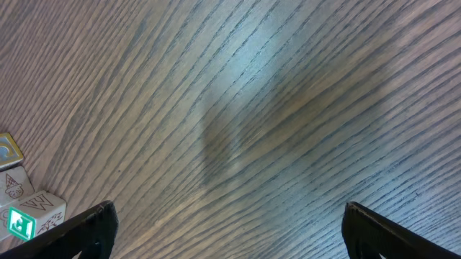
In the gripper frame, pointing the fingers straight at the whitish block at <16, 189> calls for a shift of 20.8 cm left and 7.7 cm down.
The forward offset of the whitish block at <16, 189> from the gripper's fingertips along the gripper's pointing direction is 10.8 cm.
